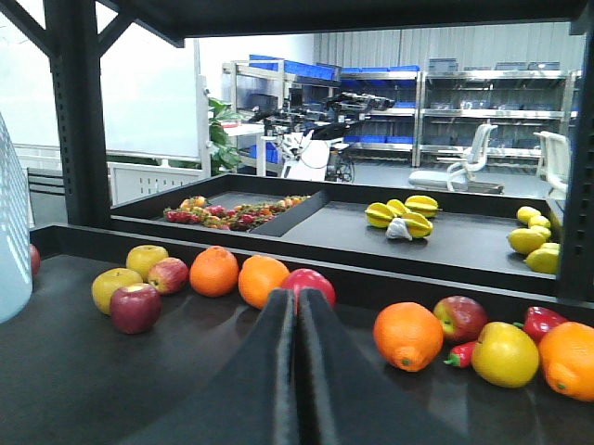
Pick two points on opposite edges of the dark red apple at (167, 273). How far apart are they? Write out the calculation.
True span: about 6.5 cm
Edge pixels: (157, 263), (181, 287)
Span in pixels = sqrt((181 - 157)^2 + (287 - 263)^2) = 34 px
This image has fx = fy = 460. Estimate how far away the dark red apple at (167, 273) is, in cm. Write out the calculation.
Distance = focal length * true span / span in pixels = 460 * 6.5 / 34 = 87.9 cm
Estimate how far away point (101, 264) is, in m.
1.039
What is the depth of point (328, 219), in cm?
144.3
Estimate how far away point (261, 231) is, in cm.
118.0
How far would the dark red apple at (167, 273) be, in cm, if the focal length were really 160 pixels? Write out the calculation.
Distance = focal length * true span / span in pixels = 160 * 6.5 / 34 = 30.6 cm
